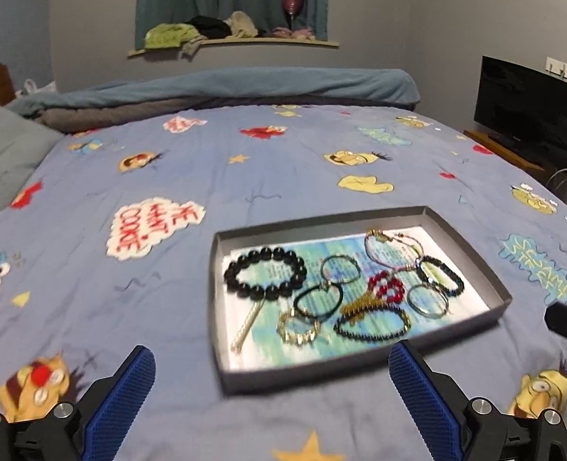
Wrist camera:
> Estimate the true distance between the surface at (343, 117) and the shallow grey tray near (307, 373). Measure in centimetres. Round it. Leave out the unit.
93
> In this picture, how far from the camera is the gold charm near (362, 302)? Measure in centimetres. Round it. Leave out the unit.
29
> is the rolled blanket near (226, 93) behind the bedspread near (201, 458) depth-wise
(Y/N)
Y
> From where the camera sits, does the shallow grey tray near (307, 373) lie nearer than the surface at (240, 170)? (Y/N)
Y
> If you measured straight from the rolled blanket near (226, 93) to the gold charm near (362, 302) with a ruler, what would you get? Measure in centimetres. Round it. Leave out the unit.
104
